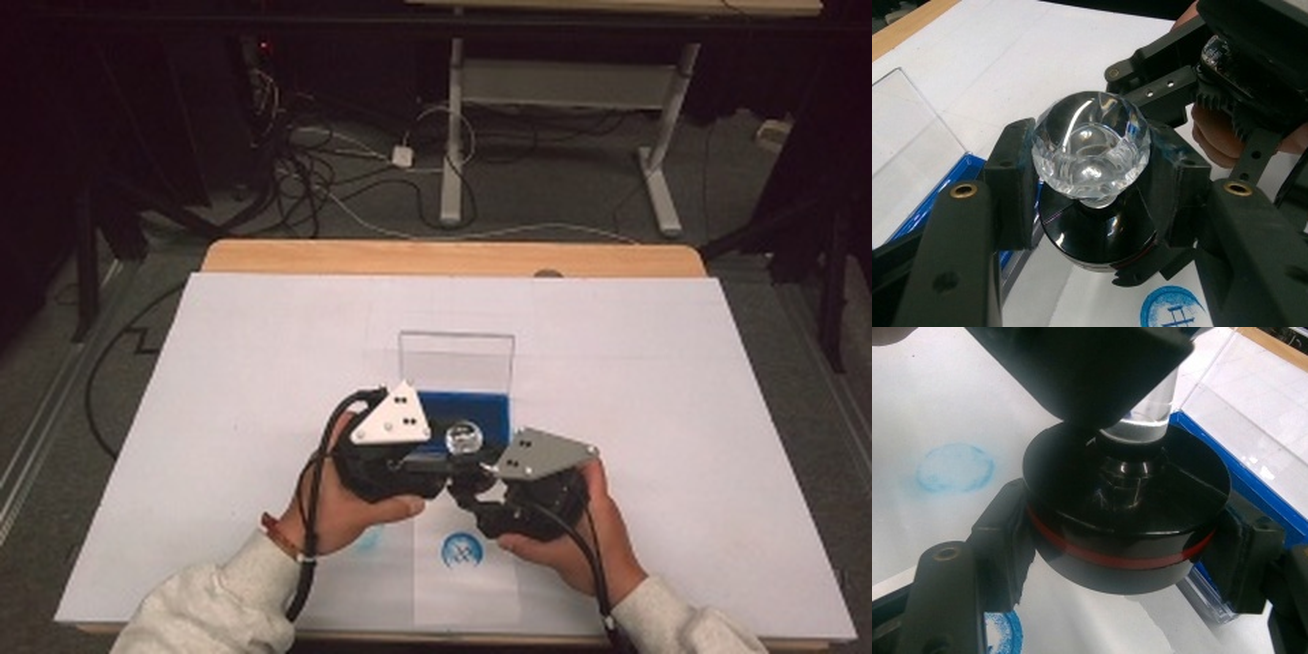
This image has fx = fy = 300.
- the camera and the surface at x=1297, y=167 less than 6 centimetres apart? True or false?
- false
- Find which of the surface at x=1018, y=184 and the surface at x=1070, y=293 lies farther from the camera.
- the surface at x=1070, y=293
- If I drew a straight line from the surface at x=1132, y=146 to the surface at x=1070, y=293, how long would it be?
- 13.9 centimetres
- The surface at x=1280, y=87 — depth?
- 12.2 centimetres
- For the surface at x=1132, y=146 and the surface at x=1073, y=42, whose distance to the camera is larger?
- the surface at x=1073, y=42
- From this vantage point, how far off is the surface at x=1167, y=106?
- 14.8 centimetres
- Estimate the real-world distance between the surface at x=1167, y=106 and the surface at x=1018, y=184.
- 9.5 centimetres
